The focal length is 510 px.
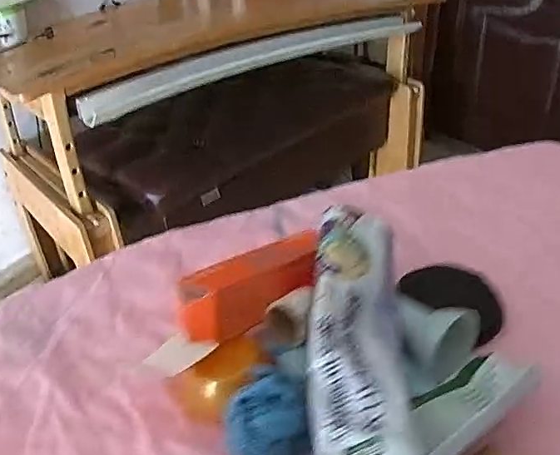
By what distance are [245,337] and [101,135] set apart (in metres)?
1.12

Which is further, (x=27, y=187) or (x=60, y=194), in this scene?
(x=27, y=187)

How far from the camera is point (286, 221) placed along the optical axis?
31.6 cm

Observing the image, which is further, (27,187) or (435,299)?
(27,187)

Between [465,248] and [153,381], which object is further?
[465,248]

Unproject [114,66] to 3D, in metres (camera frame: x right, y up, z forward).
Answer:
(-0.285, 0.283, 0.817)

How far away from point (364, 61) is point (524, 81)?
0.65 m

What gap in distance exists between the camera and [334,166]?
55.33 inches

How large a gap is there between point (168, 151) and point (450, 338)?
940 mm

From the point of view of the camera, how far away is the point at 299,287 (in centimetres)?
22.1

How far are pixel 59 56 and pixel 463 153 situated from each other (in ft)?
5.45

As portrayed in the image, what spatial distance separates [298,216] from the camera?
319 millimetres

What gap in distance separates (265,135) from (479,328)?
0.97 meters

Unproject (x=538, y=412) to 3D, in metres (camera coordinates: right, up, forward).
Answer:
(0.109, -0.075, 0.184)

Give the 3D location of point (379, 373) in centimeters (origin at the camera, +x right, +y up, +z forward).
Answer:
(3.5, -5.1, 17.2)

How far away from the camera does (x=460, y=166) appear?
0.37m

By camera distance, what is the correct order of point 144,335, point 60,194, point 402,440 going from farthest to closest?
point 60,194, point 144,335, point 402,440

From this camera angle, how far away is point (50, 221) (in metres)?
1.08

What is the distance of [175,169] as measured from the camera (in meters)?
1.01

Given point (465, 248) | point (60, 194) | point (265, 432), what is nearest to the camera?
point (265, 432)

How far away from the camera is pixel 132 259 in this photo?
0.956ft

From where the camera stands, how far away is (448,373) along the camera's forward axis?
0.20 metres

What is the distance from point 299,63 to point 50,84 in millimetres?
931
